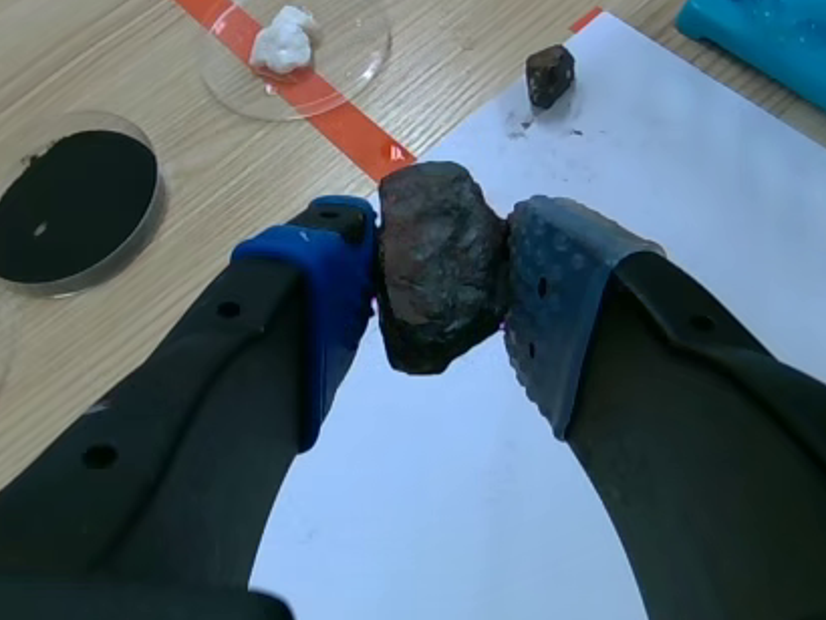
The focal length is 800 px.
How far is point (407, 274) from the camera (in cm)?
13.6
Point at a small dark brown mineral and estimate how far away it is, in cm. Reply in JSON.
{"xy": [553, 69], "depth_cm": 32.4}
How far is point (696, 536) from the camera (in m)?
0.093
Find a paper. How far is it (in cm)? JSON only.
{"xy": [446, 558], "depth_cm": 25.4}
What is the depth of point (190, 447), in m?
0.082
